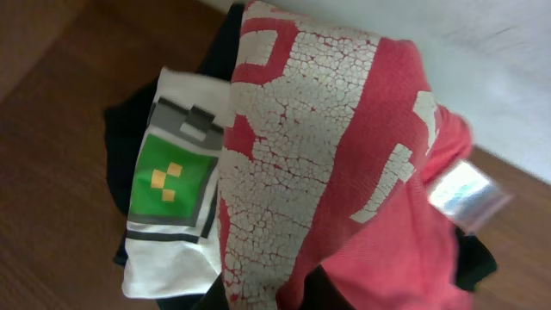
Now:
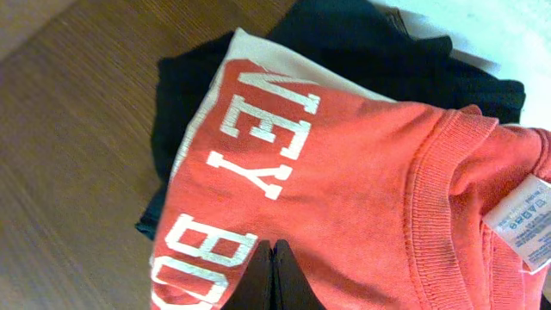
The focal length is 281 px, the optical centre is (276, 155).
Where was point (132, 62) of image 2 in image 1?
[88, 118]
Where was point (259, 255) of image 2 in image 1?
on the gripper
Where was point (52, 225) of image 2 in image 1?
[40, 278]
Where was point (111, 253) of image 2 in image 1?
[98, 291]
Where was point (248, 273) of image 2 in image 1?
on the gripper
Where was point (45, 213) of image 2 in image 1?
[31, 269]
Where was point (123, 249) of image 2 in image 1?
[109, 285]
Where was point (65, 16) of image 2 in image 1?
[22, 91]
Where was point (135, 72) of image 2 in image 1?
[93, 126]
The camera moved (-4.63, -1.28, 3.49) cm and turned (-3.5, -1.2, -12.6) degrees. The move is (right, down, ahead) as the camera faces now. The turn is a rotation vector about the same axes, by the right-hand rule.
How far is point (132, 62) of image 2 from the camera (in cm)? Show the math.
Match in image 1: (88, 118)
Lens distortion: small
Corrected for the turn = (88, 118) rotated by (3.5, 1.2, 12.6) degrees = (108, 61)
Shift in x = 108 − 132 = -24 px
Pixels from centre = 108 − 276 = -168 px
Depth = (focal length × move right − pixels from centre × move ahead) ÷ shift = (281 × (-4.63) − (-168) × 3.49) ÷ (-24) = (-1301.03 − (-586.32)) ÷ (-24) = -714.71 ÷ (-24) = 29.8 cm
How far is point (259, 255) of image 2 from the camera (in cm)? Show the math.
Match in image 1: it moves with the camera, so can't triangulate
Depth ≈ 8.0 cm
